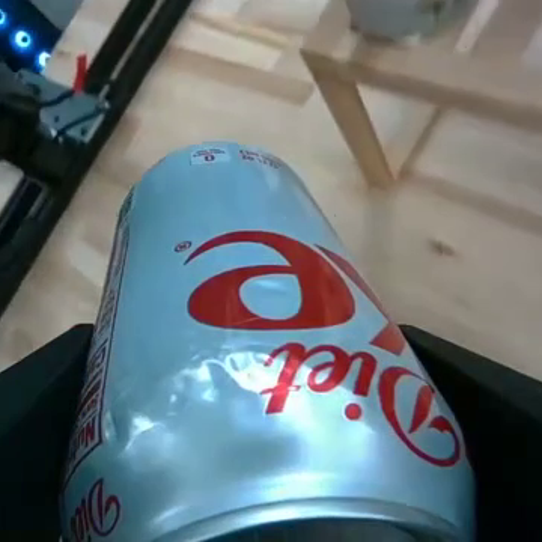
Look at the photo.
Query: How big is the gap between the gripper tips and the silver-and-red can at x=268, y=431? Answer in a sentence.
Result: From the end effector fingertips to the silver-and-red can at x=268, y=431 it is 2 inches.
